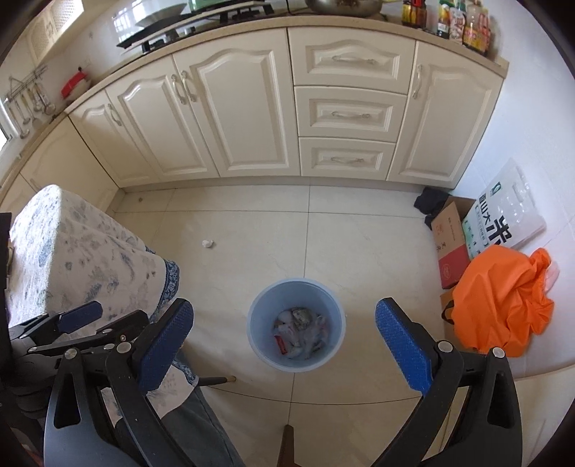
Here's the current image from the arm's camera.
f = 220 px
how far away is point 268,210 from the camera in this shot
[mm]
1018
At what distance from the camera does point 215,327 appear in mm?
765
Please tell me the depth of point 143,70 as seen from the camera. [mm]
534
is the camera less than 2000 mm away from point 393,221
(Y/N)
Y
